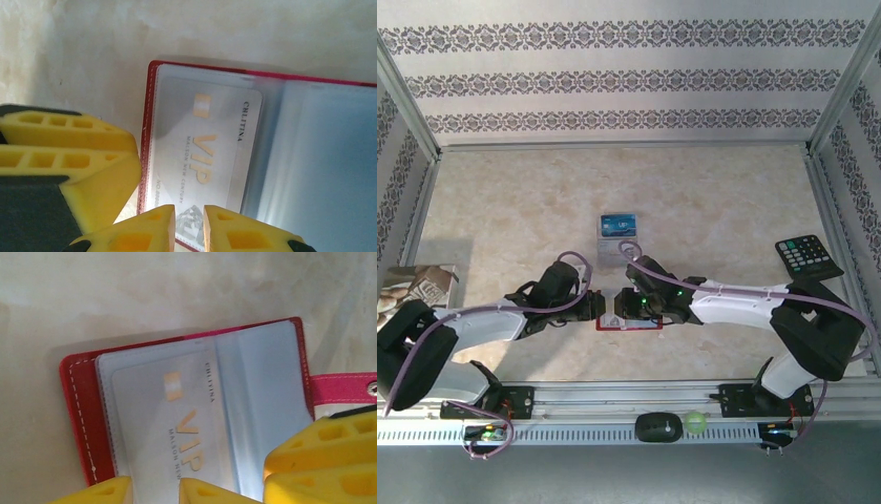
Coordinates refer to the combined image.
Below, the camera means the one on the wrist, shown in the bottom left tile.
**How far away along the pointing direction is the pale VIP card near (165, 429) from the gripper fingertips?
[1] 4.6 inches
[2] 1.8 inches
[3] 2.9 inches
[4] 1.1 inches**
4

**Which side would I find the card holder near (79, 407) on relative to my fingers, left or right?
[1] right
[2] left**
2

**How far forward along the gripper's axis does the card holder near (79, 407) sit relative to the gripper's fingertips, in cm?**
1.6 centimeters

